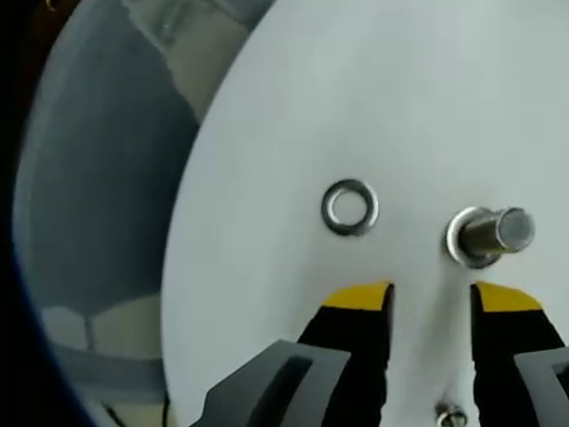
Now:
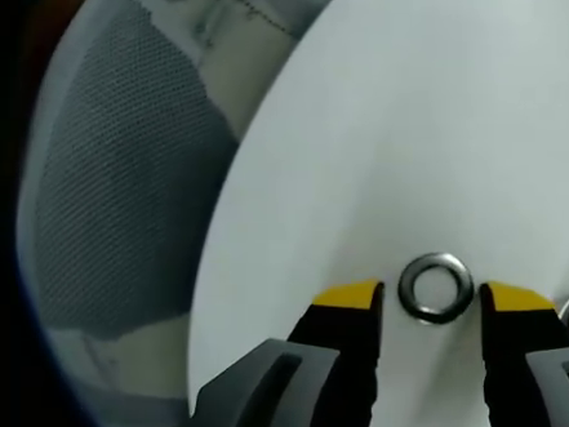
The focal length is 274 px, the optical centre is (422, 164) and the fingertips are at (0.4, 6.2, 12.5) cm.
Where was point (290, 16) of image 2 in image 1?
[244, 9]
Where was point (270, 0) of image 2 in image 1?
out of view
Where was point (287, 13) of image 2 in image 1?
[241, 7]
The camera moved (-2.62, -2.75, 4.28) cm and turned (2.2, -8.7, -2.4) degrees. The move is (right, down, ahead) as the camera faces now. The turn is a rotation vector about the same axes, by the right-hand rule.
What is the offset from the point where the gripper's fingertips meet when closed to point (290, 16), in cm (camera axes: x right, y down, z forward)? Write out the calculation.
Match in image 1: (244, 9)
Lens distortion: too large to triangulate
Depth by eye ≈ 18.6 cm
Right of the camera ≈ -11.0 cm
Down from the camera ≈ -12.4 cm
From the fingertips = (right, down, depth) − fingertips = (-11.0, -12.4, 18.6) − (0.4, 6.2, 12.5) = (-11.4, -18.6, 6.1) cm
Would closing now pinch that exact spot? no
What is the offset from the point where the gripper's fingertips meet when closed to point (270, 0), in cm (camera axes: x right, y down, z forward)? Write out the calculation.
Match in image 1: out of view, so can't triangulate
Depth by eye ≈ 16.7 cm
Right of the camera ≈ -12.3 cm
Down from the camera ≈ -13.2 cm
From the fingertips = (right, down, depth) − fingertips = (-12.3, -13.2, 16.7) − (0.4, 6.2, 12.5) = (-12.7, -19.4, 4.2) cm
Would closing now pinch that exact spot? no
